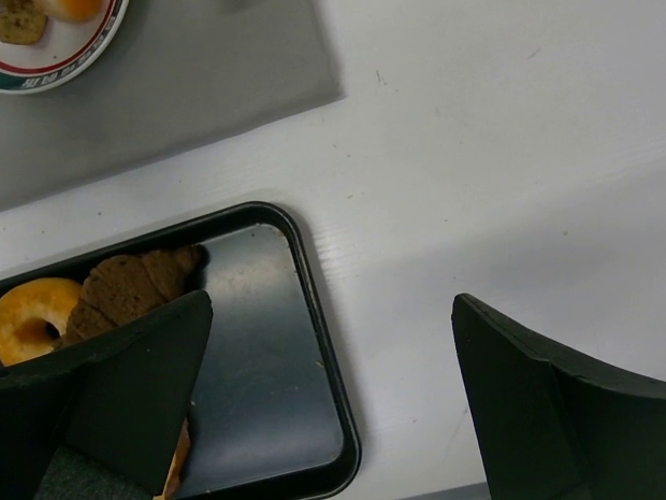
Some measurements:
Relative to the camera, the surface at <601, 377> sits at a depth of 72 mm.
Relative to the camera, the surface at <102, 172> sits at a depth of 368 mm.
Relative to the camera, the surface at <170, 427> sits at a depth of 119 mm.
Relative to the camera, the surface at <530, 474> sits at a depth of 83 mm.
